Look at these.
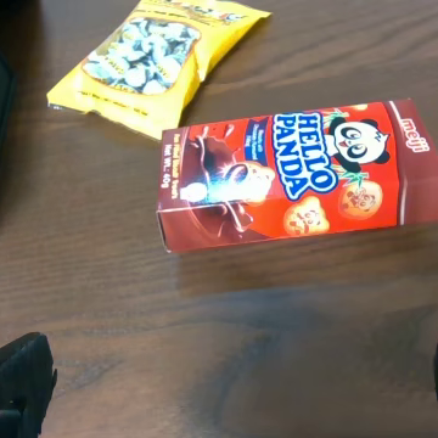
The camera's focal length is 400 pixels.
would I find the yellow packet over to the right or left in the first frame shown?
left
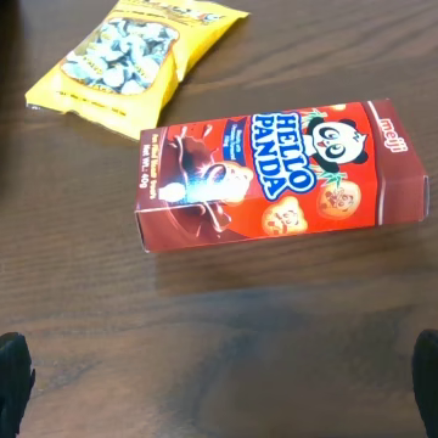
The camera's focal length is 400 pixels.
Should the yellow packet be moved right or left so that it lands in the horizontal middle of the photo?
right
